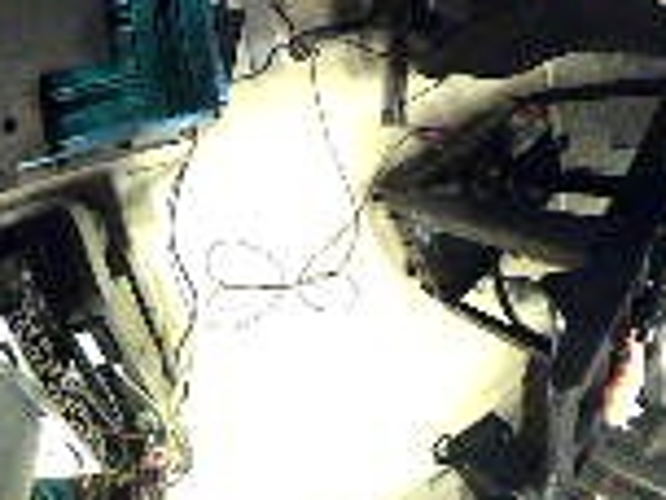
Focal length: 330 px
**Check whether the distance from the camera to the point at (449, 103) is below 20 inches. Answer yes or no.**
No

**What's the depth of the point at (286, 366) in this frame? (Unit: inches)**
Around 50.1 inches

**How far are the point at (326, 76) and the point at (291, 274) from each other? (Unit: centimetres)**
Around 68.5 centimetres

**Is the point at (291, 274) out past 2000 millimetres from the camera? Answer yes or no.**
No

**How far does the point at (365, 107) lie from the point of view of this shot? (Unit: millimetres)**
Around 1088 millimetres

